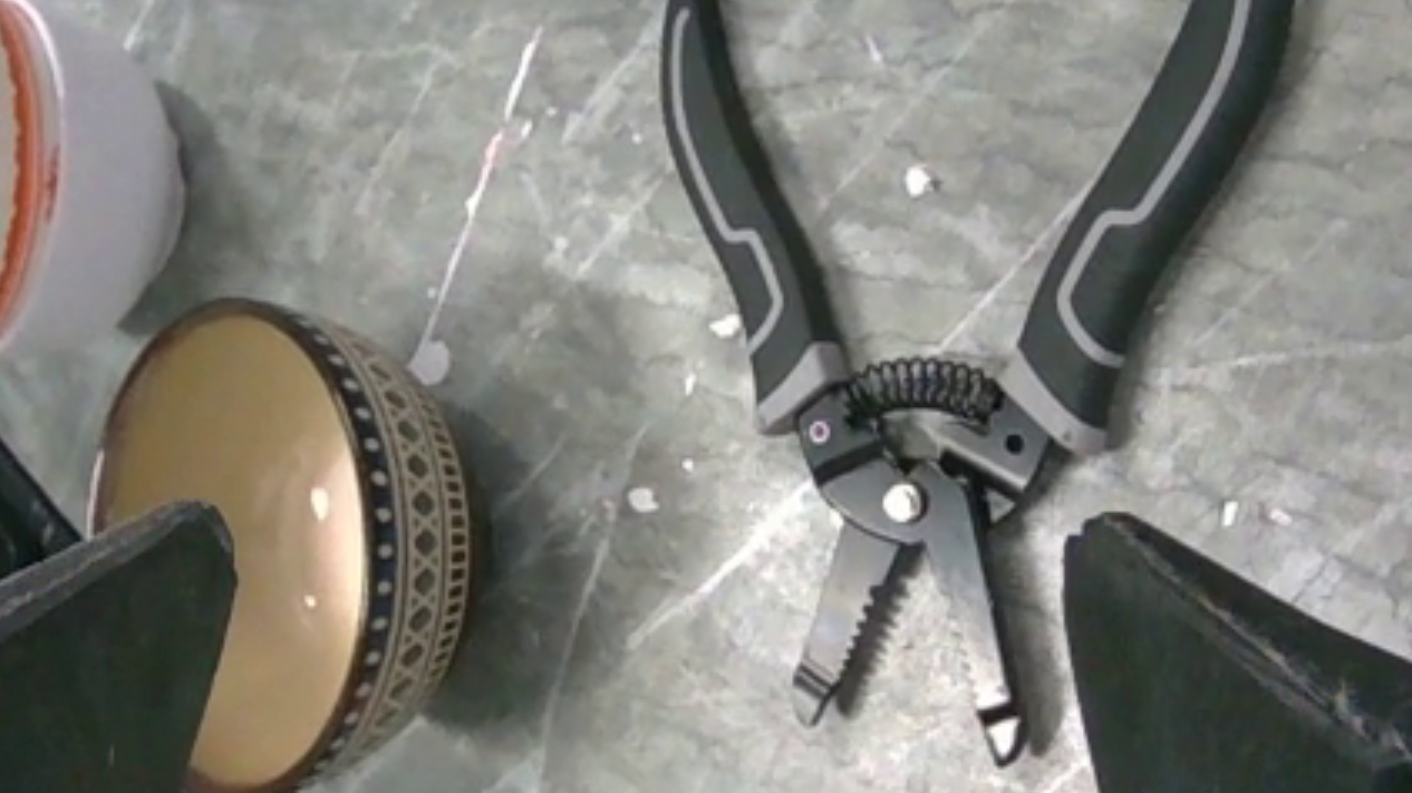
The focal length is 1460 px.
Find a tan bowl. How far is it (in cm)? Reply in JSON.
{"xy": [266, 423], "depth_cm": 32.1}
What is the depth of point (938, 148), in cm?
28.2
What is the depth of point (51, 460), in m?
0.496
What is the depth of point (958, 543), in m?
0.265
